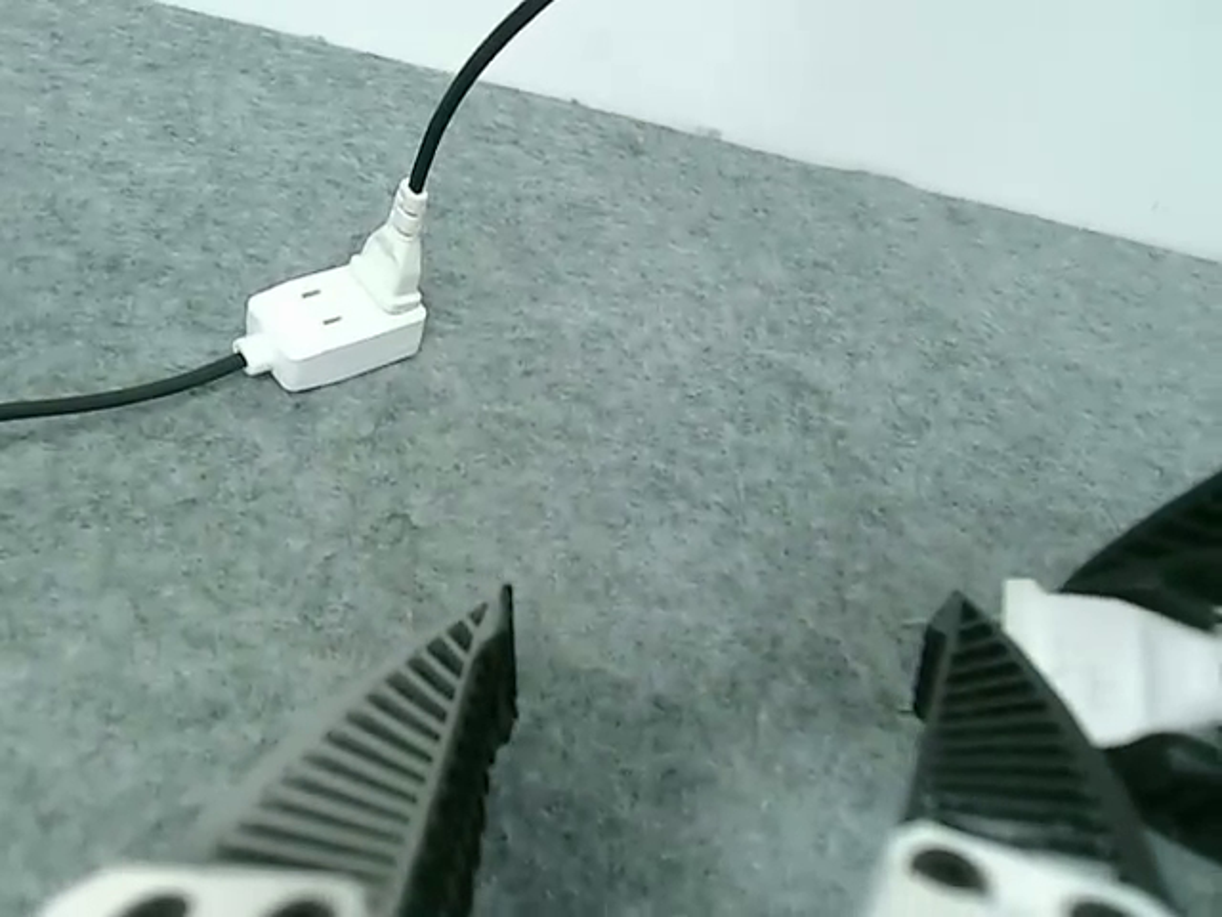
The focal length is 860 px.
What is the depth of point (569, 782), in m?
0.216
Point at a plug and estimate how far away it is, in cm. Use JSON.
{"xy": [333, 325], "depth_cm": 25.8}
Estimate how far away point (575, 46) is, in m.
0.418
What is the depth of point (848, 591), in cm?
28.9
